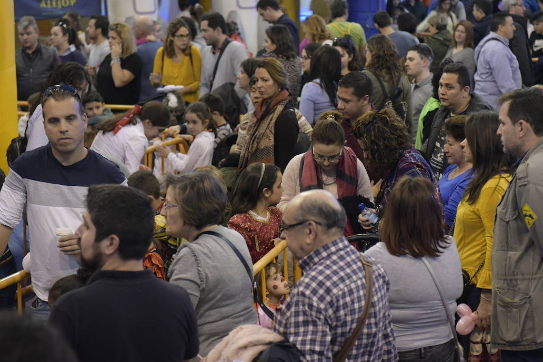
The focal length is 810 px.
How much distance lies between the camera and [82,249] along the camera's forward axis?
8.31ft

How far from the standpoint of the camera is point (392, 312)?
130 inches

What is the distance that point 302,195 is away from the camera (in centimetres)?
290

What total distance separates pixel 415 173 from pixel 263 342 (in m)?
1.80

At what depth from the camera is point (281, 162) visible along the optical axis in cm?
557

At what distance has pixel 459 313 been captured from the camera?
396 cm

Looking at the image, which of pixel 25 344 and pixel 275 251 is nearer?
pixel 25 344

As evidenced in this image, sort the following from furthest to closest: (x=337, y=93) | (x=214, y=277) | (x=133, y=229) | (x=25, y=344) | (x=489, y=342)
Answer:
(x=337, y=93) → (x=489, y=342) → (x=214, y=277) → (x=133, y=229) → (x=25, y=344)

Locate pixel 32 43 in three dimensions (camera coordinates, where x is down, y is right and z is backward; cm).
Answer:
(-144, -251, -853)

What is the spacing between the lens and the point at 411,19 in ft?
36.4

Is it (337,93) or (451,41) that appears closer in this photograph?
(337,93)

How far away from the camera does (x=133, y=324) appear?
2.39 meters

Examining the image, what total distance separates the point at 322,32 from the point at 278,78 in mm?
3686

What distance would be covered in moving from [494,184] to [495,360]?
0.87m

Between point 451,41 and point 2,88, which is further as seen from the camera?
point 451,41

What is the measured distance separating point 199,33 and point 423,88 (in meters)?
5.77

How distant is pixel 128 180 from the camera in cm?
465

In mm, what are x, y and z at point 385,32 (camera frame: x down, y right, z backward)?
(-1885, 1451, -10203)

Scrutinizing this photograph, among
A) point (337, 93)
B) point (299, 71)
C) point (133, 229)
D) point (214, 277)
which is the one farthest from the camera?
point (299, 71)

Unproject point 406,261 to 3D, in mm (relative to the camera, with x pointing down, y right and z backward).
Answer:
(328, 551, -3274)

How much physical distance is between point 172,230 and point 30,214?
2.72 feet

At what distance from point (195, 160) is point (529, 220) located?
146 inches

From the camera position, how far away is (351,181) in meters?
4.61
